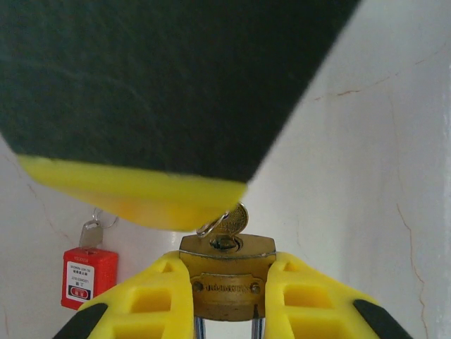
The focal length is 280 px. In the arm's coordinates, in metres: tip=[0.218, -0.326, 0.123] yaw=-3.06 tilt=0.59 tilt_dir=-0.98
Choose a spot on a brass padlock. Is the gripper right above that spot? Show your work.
Brass padlock: at (227, 289)
Spot straight below the gripper: (230, 272)
Error right in the picture: about 0.003 m
Error up in the picture: about -0.001 m
Picture right, in the arm's axes = (cos(yaw), sin(yaw)) = (cos(-3.06), sin(-3.06)) = (-0.997, -0.082)
Picture up, in the arm's axes = (-sin(yaw), cos(yaw)) = (0.082, -0.997)
Move = error right * picture right + error up * picture up = 0.003 * (-0.997, -0.082) + (-0.001) * (0.082, -0.997) = (-0.003, 0.001) m
Target = tip + move = (0.218, -0.326) + (-0.003, 0.001) = (0.215, -0.325) m
Distance to move = sqrt((-0.003)^2 + 0.001^2) = 0.003 m
Lined up (within 0.02 m)? 0.003 < 0.02, so yes
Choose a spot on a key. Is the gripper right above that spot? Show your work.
Key: at (234, 219)
Spot straight below the gripper: (230, 272)
Error right in the picture: about 0.002 m
Error up in the picture: about 0.018 m
Picture right, in the arm's axes = (cos(yaw), sin(yaw)) = (cos(-3.06), sin(-3.06)) = (-0.997, -0.082)
Picture up, in the arm's axes = (-sin(yaw), cos(yaw)) = (0.082, -0.997)
Move = error right * picture right + error up * picture up = 0.002 * (-0.997, -0.082) + 0.018 * (0.082, -0.997) = (-0.001, -0.018) m
Target = tip + move = (0.218, -0.326) + (-0.001, -0.018) = (0.217, -0.344) m
Distance to move = sqrt((-0.001)^2 + (-0.018)^2) = 0.018 m
Lined up (within 0.02 m)? 0.018 < 0.02, so yes
